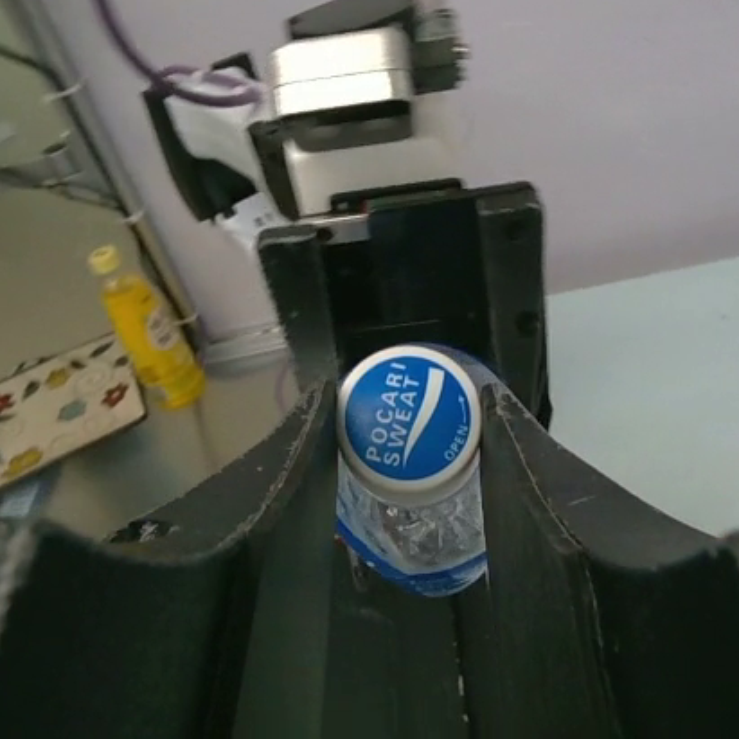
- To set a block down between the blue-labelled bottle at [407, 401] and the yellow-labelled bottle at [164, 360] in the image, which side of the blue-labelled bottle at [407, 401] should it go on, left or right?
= left
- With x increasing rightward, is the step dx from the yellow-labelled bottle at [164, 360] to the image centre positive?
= yes
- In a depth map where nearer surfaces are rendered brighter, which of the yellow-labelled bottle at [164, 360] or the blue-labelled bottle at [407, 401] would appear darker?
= the yellow-labelled bottle
